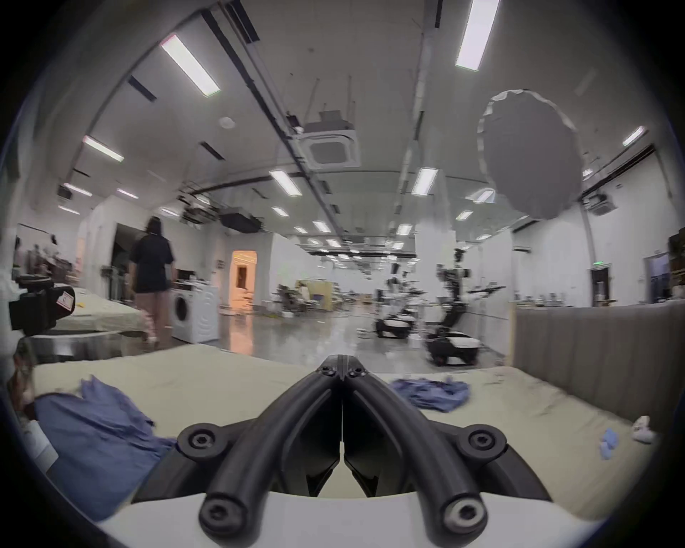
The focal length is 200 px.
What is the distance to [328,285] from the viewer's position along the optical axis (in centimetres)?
714.9

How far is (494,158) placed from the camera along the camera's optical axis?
3.213 feet

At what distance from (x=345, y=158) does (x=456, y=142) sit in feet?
12.030

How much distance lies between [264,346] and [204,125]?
19.252ft

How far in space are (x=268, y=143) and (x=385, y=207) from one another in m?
5.177

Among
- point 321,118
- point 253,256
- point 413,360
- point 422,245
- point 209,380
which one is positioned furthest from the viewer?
point 253,256

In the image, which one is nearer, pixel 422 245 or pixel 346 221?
pixel 422 245

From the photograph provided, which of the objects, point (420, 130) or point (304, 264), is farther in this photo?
point (304, 264)

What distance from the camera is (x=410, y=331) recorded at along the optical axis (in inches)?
155.75

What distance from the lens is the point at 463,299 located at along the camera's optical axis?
2207 mm

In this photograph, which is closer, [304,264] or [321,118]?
[321,118]

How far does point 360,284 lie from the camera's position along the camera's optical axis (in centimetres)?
770.6

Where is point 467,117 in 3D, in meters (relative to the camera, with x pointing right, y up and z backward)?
(3.019, 3.788, -3.306)

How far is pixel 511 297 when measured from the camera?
6.751ft

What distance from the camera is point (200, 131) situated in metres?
3.881

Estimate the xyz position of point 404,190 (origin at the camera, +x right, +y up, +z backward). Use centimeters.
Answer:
(226.5, 304.3, -674.8)

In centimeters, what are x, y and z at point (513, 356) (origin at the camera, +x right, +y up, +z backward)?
(96.3, -46.3, -80.9)

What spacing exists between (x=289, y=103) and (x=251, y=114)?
1019mm

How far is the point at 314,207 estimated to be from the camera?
7.734m

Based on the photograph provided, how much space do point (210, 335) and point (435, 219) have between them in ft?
21.853

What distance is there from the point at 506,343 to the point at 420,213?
5.023 meters

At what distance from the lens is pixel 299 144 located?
2.918 m

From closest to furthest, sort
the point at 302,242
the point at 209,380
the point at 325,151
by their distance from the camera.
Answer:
the point at 209,380 → the point at 325,151 → the point at 302,242
